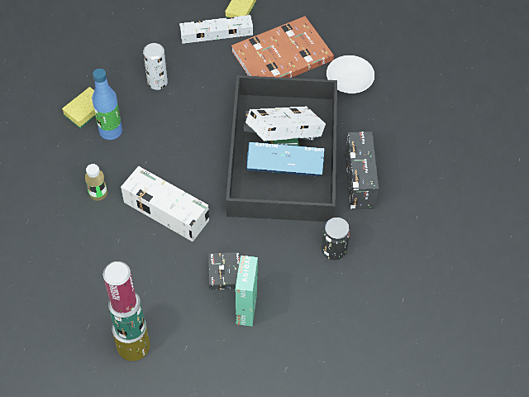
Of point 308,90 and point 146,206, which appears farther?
point 308,90

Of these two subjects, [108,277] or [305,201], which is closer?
[108,277]

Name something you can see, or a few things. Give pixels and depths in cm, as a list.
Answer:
- box (165, 203): 234.6 cm
- bowl (350, 74): 264.9 cm

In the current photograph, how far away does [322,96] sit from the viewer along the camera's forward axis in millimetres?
2596

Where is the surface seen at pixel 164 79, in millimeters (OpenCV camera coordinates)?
(-261, -311, 2594)

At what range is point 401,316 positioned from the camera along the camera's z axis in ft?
7.486

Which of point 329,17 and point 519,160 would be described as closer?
point 519,160

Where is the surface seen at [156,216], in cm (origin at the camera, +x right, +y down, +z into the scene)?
(-26.0, 4.3, 238.2)

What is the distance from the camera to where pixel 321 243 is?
7.685 feet

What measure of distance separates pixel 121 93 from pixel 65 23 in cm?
29.8

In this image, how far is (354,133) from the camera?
2433 millimetres

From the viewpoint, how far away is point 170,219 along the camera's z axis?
92.52 inches

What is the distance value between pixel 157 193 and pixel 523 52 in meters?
1.094

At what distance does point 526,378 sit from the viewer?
7.239 ft

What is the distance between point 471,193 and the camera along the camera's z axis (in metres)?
2.460

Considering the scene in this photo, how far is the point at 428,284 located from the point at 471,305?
110 millimetres

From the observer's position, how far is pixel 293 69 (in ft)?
8.638

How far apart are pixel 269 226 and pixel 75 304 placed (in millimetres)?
496
